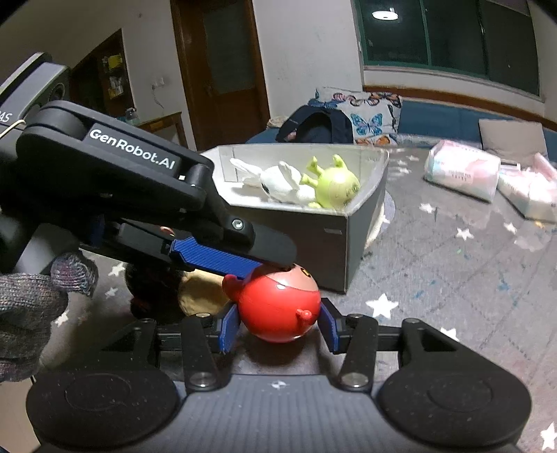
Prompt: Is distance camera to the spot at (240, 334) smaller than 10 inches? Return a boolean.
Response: True

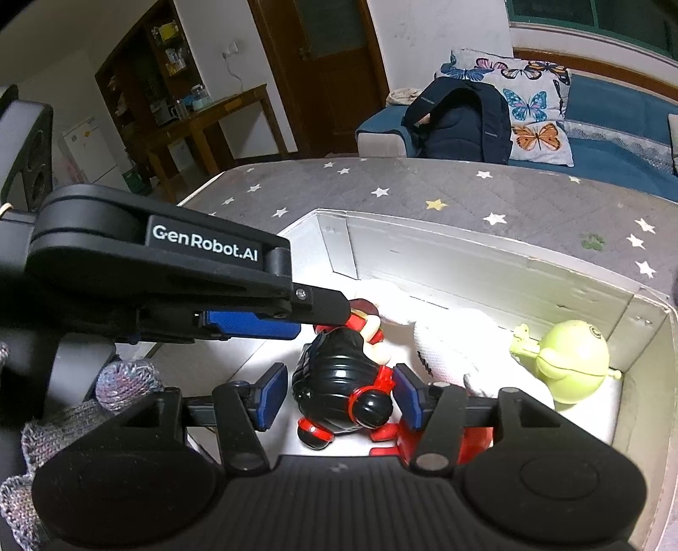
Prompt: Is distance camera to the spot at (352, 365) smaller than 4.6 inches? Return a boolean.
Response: False

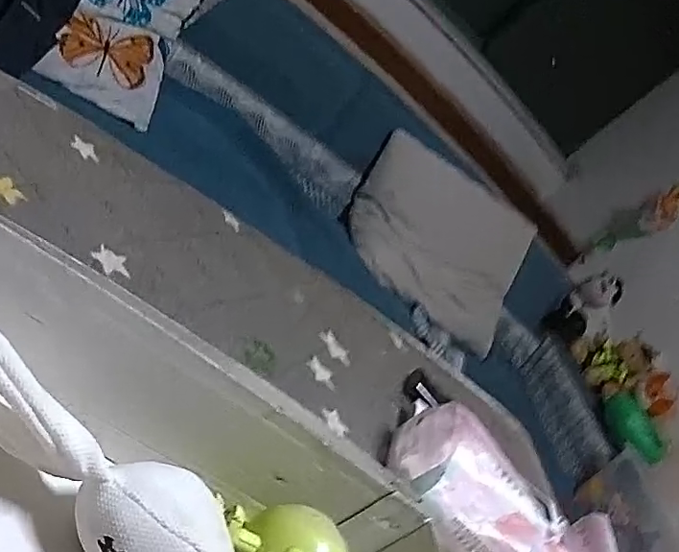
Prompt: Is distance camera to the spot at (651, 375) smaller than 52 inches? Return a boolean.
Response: False

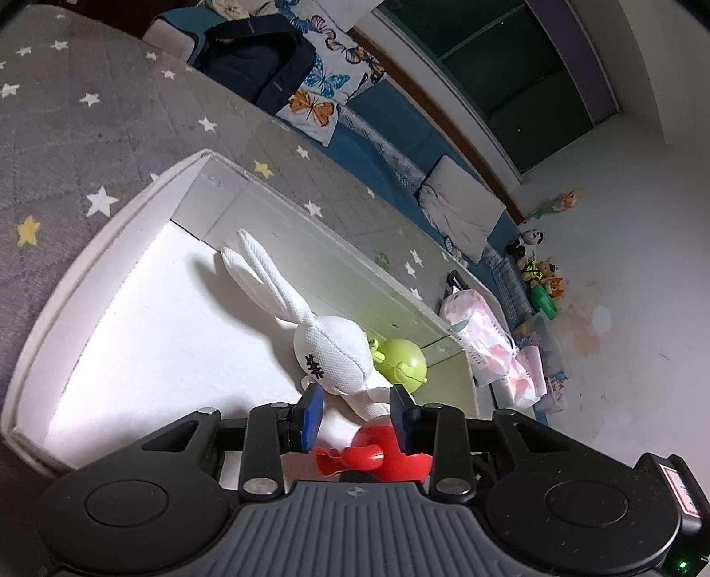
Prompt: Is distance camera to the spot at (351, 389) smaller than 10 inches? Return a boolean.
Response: True

